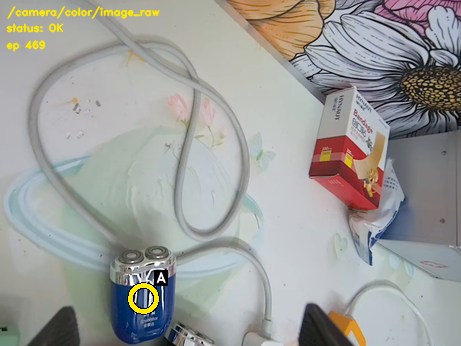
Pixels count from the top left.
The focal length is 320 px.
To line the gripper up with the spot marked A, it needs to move 1.6 inches to the left.
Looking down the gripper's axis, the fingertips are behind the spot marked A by 4.5 inches.
